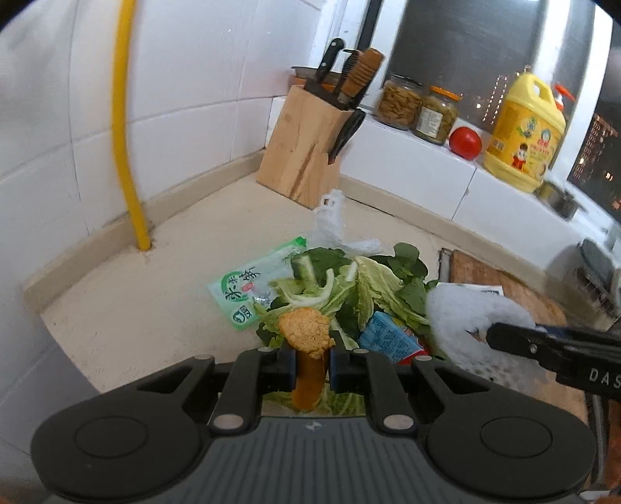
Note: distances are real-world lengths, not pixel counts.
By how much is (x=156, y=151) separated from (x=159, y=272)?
182 millimetres

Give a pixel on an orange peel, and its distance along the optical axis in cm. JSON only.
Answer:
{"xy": [307, 330], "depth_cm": 12.2}

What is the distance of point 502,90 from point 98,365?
863 mm

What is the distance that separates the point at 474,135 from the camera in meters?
0.469

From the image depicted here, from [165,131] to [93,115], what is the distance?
0.434 ft

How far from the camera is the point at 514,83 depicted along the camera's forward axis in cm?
36.8

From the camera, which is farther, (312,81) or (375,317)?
(312,81)

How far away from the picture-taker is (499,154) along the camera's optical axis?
441mm

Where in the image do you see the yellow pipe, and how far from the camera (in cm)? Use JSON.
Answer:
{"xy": [120, 128], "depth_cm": 26.6}

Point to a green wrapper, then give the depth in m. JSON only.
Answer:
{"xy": [248, 287], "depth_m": 0.336}

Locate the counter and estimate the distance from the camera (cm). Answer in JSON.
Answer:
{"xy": [128, 310], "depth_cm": 28.9}

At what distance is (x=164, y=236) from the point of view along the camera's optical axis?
399mm

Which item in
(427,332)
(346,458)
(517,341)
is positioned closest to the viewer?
(346,458)

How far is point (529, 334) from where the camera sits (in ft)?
0.449

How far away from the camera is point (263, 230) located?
0.462 metres

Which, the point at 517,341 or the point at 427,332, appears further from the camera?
the point at 427,332

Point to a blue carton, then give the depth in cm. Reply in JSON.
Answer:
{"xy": [392, 337], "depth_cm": 25.9}

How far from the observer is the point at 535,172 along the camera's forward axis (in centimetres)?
42.9

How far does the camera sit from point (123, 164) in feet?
0.974

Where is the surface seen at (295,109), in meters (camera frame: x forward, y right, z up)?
(0.452, -0.030, 0.279)

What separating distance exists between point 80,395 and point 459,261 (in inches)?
23.00

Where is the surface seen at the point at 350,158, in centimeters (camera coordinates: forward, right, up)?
(58.4, 8.0, 23.5)
